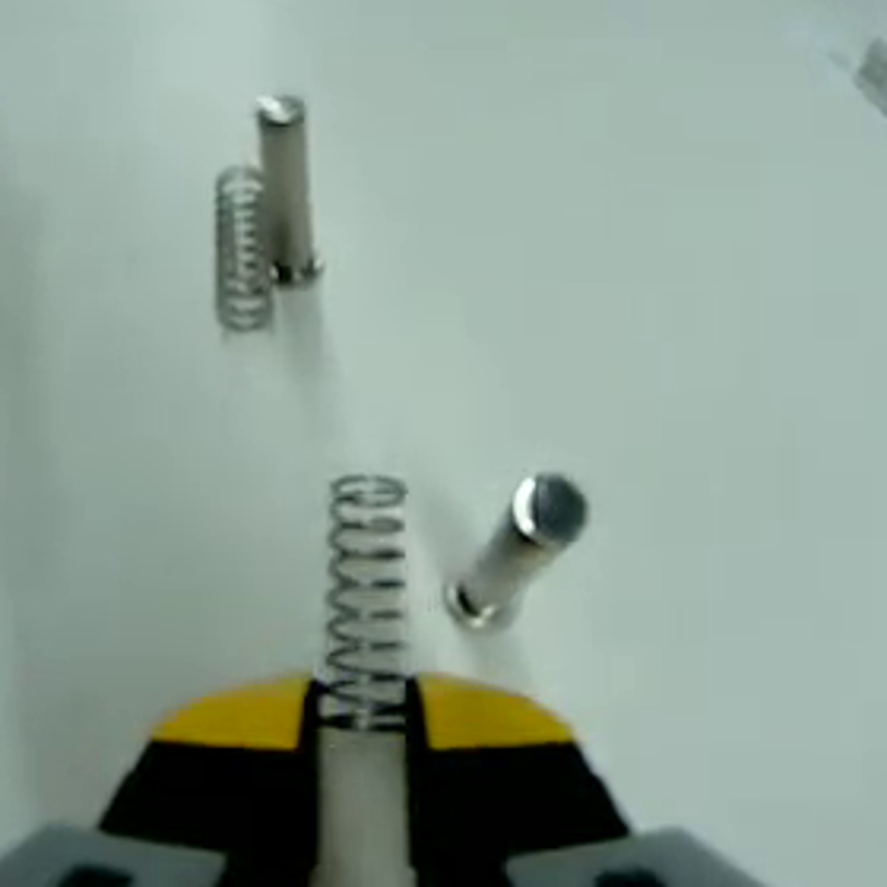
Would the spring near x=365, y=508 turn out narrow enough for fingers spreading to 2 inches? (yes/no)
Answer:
yes
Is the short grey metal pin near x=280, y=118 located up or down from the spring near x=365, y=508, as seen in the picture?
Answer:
up
